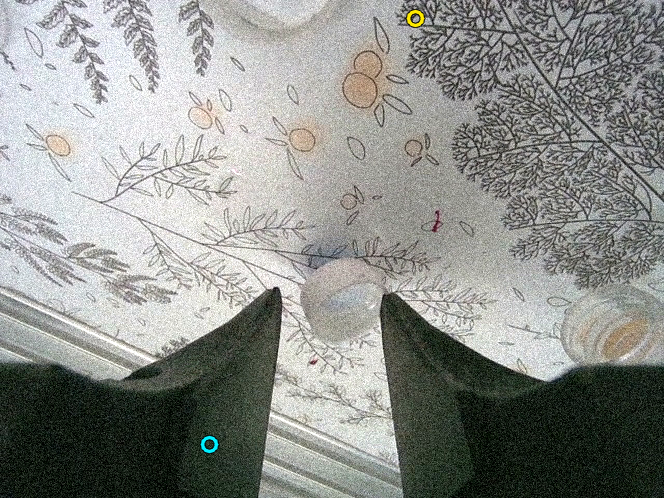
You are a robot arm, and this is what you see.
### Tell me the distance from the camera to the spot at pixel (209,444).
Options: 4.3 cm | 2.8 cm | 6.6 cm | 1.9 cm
6.6 cm

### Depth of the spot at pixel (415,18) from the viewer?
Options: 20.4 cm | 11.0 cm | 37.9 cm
11.0 cm

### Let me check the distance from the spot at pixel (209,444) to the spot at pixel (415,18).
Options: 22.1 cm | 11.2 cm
11.2 cm

